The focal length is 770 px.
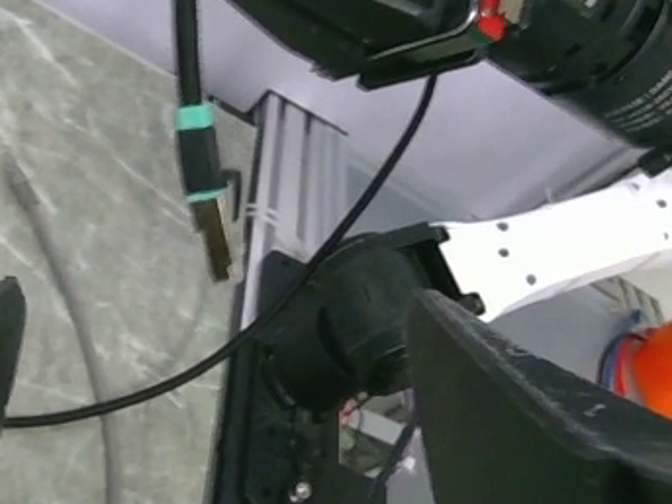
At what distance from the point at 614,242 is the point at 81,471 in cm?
33.7

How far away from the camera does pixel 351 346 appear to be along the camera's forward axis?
1.426 ft

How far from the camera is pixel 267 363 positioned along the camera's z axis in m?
0.507

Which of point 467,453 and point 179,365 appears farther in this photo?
point 179,365

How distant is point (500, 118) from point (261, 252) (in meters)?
0.290

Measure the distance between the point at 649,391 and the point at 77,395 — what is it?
622mm

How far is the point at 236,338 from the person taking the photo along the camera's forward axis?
1.690 ft

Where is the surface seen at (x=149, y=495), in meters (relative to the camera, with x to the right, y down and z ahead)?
(-0.104, 0.136, 0.425)

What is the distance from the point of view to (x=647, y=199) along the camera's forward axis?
50.1cm

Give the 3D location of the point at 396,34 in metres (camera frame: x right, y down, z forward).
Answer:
(0.015, -0.055, 0.196)

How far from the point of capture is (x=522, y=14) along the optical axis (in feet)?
0.620

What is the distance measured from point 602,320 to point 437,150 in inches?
11.31

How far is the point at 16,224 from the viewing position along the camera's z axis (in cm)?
45.8

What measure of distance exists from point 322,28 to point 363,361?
26.0 cm

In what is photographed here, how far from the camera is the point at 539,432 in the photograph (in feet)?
0.282

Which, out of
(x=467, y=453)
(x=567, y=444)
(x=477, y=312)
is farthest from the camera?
(x=477, y=312)

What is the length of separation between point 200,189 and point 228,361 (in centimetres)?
34.5

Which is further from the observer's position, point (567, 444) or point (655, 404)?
point (655, 404)

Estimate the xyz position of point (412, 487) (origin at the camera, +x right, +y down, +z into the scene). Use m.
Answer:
(0.052, 0.165, 0.557)

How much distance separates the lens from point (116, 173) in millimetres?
536

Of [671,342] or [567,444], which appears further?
[671,342]

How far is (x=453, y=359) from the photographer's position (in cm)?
11.7

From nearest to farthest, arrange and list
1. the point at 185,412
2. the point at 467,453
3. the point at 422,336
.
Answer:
the point at 467,453 < the point at 422,336 < the point at 185,412
